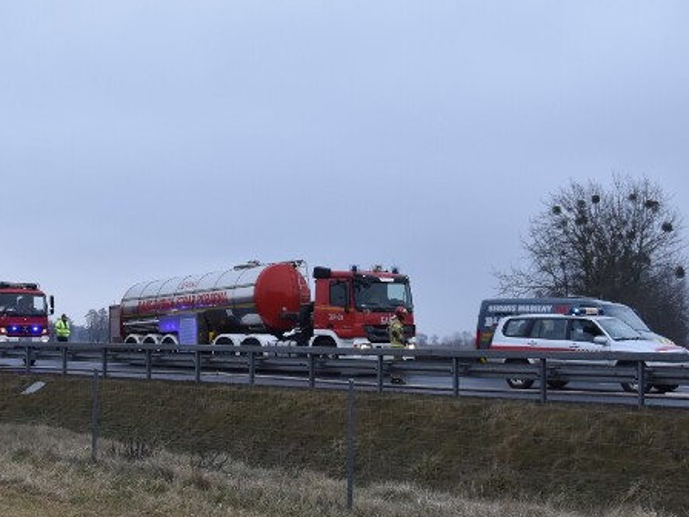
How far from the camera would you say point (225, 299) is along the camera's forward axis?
3131 cm

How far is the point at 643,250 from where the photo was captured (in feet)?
168

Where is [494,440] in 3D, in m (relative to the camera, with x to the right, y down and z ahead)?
(2.24, 2.75, 16.30)

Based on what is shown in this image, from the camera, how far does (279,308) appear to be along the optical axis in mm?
30078

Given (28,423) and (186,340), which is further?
(186,340)

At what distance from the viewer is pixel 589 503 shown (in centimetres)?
1258

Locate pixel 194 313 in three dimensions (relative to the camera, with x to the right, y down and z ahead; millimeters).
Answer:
(-4574, 1672, 32274)

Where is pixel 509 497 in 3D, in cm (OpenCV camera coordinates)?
(205, 299, 1353)

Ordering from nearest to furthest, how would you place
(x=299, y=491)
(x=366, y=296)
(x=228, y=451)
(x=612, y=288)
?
(x=299, y=491) < (x=228, y=451) < (x=366, y=296) < (x=612, y=288)

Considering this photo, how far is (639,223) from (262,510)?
42278 millimetres

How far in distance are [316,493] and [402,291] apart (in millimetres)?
17185

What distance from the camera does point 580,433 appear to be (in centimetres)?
1588

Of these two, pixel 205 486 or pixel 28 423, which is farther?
pixel 28 423

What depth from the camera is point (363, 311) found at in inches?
1130

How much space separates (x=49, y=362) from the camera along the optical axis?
2805cm

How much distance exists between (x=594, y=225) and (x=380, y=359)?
34.2 m

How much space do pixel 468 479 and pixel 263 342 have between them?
15.2 metres

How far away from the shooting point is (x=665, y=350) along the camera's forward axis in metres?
21.6

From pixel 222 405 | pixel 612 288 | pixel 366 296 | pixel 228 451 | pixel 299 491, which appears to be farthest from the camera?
pixel 612 288

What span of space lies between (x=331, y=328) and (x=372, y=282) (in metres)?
1.75

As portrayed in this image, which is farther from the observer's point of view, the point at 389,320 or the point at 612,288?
the point at 612,288

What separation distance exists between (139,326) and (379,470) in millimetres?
21753

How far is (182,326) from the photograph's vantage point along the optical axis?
107ft
